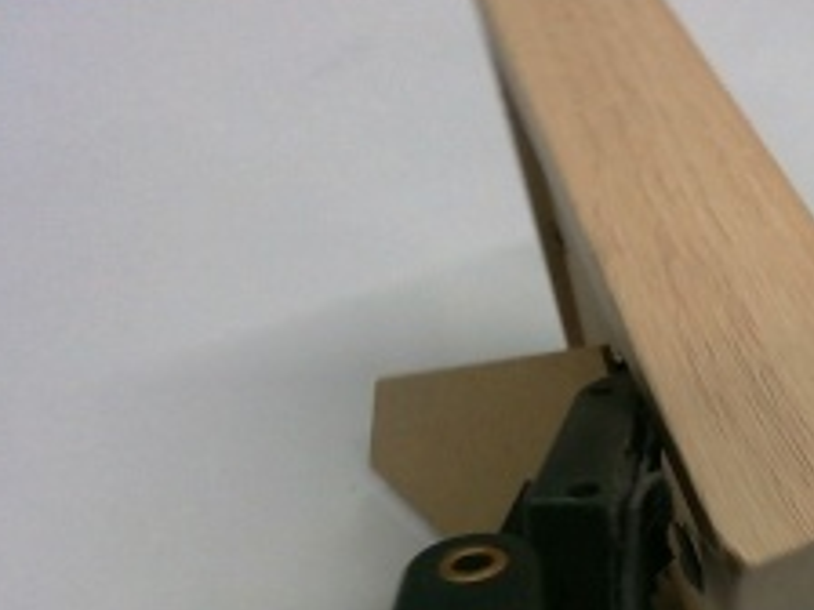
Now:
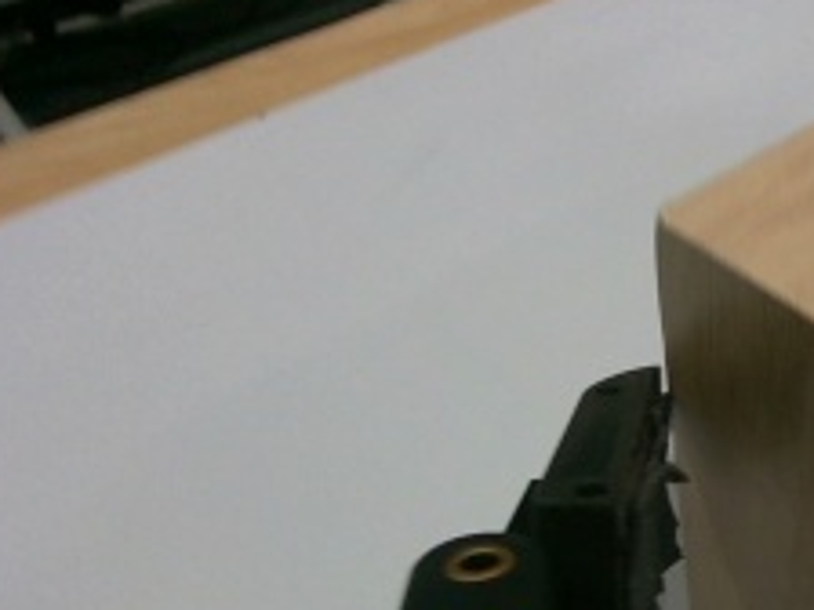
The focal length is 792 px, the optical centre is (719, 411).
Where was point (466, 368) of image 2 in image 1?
[346, 256]
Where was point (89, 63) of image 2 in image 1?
out of view
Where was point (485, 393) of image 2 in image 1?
[359, 283]
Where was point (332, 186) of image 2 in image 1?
[246, 61]
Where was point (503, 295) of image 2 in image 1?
[397, 200]
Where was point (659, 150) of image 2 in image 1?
hidden
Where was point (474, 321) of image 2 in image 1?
[363, 216]
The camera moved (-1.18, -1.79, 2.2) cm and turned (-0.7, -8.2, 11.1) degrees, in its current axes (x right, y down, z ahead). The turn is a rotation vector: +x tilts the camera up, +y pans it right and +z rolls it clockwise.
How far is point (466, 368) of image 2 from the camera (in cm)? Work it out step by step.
In image 1: (346, 256)
Lens distortion: small
Without the rotation = (346, 256) rotated by (0.7, 8.2, -11.1) degrees = (453, 315)
Shift in y = 315 - 368 = -53 px
Pixels from centre = 315 - 411 = -96 px
Depth = (focal length * move down - pixels from centre * move ahead) / shift = (792 * (-1.79) - (-96) * 2.2) / (-53) = (-1417.68 - (-211.2)) / (-53) = -1206.48 / (-53) = 22.8 cm
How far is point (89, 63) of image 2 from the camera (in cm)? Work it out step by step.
In image 1: out of view, so can't triangulate
Estimated depth ≈ 155.1 cm
